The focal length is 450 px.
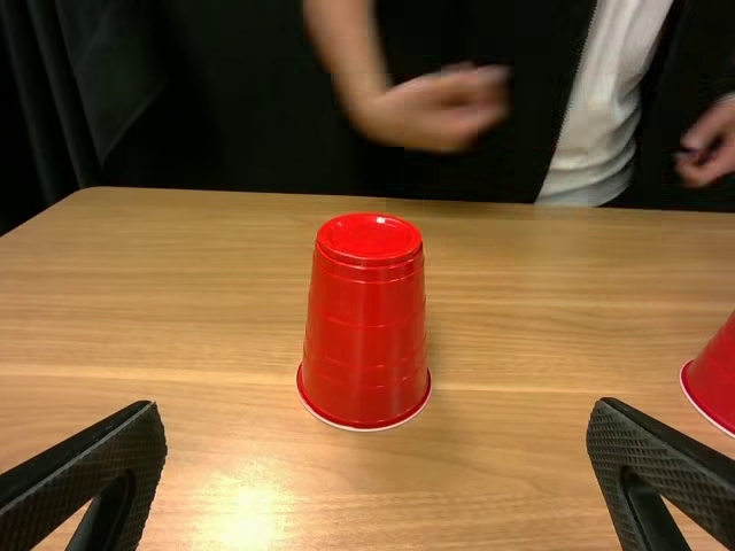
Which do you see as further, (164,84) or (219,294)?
(164,84)

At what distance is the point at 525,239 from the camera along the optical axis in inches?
20.38

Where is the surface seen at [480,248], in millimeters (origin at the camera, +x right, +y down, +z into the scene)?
(120, -27, 493)

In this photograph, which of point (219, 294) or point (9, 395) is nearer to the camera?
point (9, 395)

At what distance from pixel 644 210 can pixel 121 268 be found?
64.6 centimetres

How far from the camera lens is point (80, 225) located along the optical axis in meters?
0.505

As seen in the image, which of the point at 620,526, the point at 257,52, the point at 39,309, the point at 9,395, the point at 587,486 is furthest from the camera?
the point at 257,52

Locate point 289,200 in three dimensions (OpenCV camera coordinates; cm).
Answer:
(-10.7, -9.6, 59.0)

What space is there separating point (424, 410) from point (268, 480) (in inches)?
4.17

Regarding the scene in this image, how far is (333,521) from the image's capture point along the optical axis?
0.749ft

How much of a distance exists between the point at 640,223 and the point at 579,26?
0.835 ft

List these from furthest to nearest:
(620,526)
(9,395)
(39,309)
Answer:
(39,309) → (9,395) → (620,526)

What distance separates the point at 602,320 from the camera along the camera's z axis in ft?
1.269

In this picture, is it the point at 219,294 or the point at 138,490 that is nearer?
the point at 138,490

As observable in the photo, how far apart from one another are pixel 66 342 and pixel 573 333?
0.399 m

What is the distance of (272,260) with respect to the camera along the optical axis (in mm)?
456

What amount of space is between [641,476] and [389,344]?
194mm

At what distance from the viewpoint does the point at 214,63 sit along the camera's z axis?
0.643 metres

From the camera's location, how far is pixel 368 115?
483mm

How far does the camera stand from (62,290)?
0.393 meters

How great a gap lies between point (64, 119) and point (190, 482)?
25.40 inches

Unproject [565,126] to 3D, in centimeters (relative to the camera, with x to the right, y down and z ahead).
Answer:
(25.9, -19.6, 59.5)

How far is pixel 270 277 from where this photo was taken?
427mm
